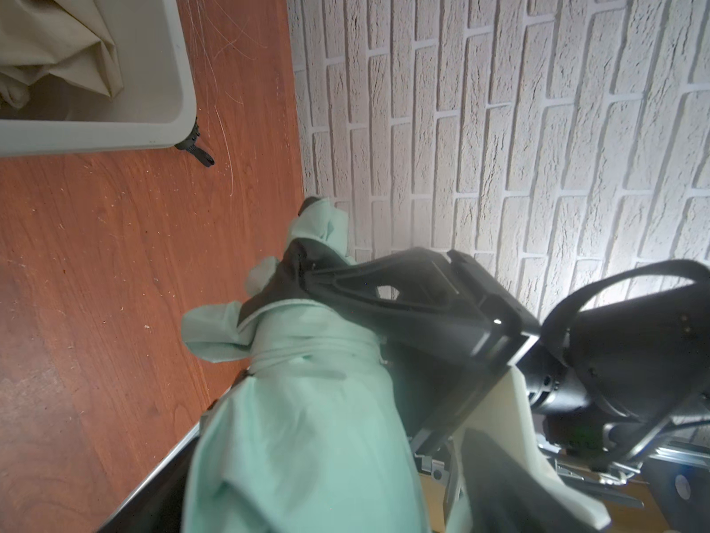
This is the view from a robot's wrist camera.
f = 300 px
Question: Find the distance between the spot at pixel (143, 515) and the camera.
a: 12.9 cm
b: 5.9 cm
Answer: b

Question: From this vantage point, how far off is the spot at pixel (417, 220)?
a: 158.2 cm
b: 68.9 cm
c: 104.4 cm
Answer: b

Question: Which is nearer to us in this shot, the spot at pixel (157, 330) or the spot at pixel (592, 212)?
a: the spot at pixel (592, 212)
b: the spot at pixel (157, 330)
Answer: b

Question: Looking at this photo, what's the depth of the spot at pixel (246, 21)?
a: 74.1 cm
b: 46.7 cm
Answer: b

